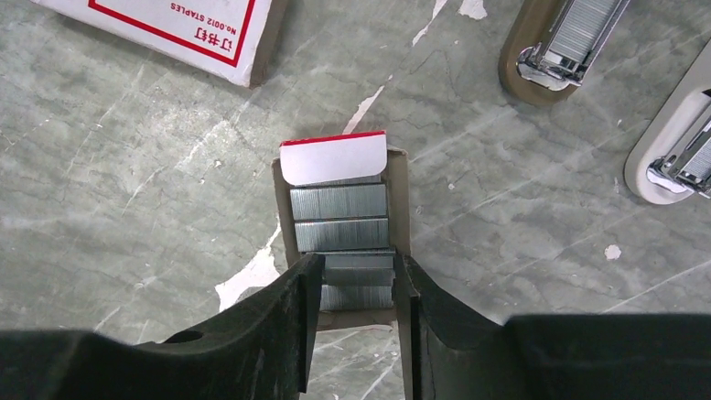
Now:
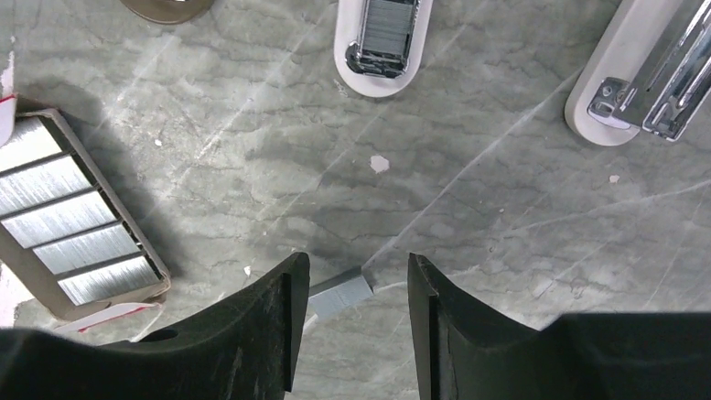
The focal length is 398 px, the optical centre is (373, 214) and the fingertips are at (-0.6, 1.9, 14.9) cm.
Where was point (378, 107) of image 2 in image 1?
[636, 208]
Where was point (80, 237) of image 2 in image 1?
[350, 253]
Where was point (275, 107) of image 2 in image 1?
[559, 185]
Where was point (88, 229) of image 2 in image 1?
[361, 248]
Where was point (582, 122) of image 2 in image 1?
out of view
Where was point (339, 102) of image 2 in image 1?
[609, 195]
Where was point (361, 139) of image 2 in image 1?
[610, 229]
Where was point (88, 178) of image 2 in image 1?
[387, 206]
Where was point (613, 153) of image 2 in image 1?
out of view
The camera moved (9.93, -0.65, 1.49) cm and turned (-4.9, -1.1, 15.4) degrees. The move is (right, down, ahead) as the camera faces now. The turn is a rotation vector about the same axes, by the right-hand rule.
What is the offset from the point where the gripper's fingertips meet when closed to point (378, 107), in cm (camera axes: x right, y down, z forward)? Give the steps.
In image 1: (636, 208)
Lens distortion: small
Without the rotation = (636, 208) rotated by (4.9, 1.1, -15.4) degrees = (634, 101)
Disparity in x = 634 - 378 = 256 px
Pixels from centre = 634 - 373 = 261 px
Depth = (focal length * move right - pixels from centre * move ahead) / disparity = (398 * 9.93 - 261 * 1.49) / 256 = (3952.14 - 388.89) / 256 = 3563.25 / 256 = 13.9 cm
Right of the camera = (x - centre x) * depth / focal length = (378 - 373) * 13.9 / 398 = 0.2 cm
Down from the camera = (y - centre y) * depth / focal length = (107 - 214) * 13.9 / 398 = -3.7 cm
From the fingertips = (right, down, depth) - fingertips = (0.2, -3.7, 13.9) - (-0.6, 1.9, 14.9) = (0.8, -5.6, -1.0) cm
Between the fingers? no
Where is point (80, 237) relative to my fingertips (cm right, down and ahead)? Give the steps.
In image 1: (350, 253)
Lens distortion: small
Without the rotation = (350, 253) rotated by (4.9, 1.1, -15.4) degrees = (364, 223)
Disparity in x = 364 - 80 = 284 px
Pixels from centre = 364 - 373 = -9 px
Depth = (focal length * move right - pixels from centre * move ahead) / disparity = (398 * 9.93 - (-9) * 1.49) / 284 = (3952.14 - (-13.41)) / 284 = 3965.55 / 284 = 14.0 cm
Right of the camera = (x - centre x) * depth / focal length = (80 - 373) * 14.0 / 398 = -10.3 cm
Down from the camera = (y - centre y) * depth / focal length = (237 - 214) * 14.0 / 398 = 0.8 cm
From the fingertips = (right, down, depth) - fingertips = (-10.3, 0.8, 14.0) - (-0.6, 1.9, 14.9) = (-9.7, -1.1, -0.9) cm
Between the fingers? no
